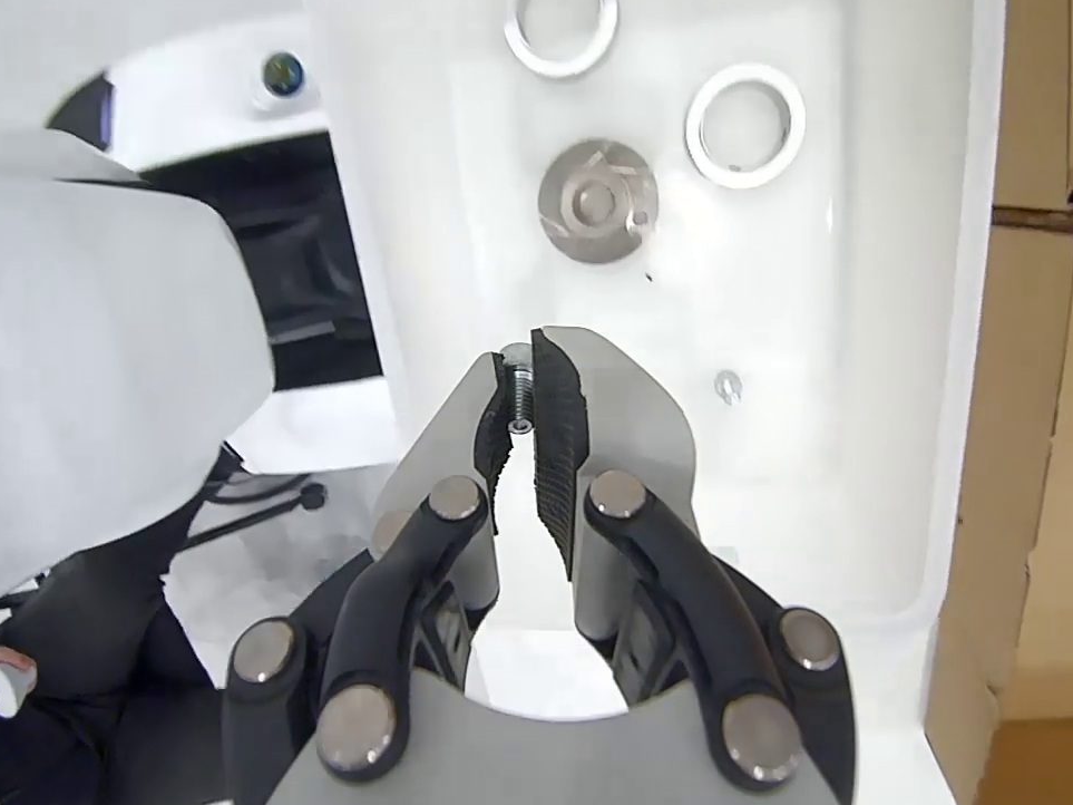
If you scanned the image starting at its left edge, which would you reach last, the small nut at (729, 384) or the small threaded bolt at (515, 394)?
the small nut
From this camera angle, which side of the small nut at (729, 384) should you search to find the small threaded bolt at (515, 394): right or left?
left
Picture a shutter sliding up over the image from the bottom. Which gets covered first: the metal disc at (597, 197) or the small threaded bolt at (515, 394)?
the small threaded bolt
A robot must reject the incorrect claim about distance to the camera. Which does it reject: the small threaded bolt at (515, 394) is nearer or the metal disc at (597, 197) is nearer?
the metal disc is nearer
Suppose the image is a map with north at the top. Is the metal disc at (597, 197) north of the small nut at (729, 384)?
yes
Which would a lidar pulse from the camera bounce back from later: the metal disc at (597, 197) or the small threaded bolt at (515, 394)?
the metal disc
